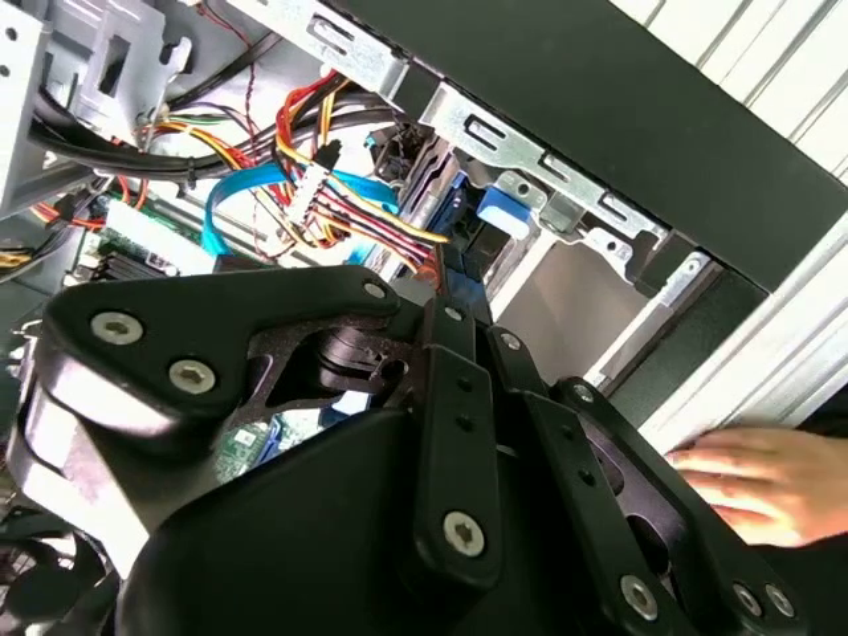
the blue rail real width - 1.7 cm
camera depth of the blue rail - 16.0 cm
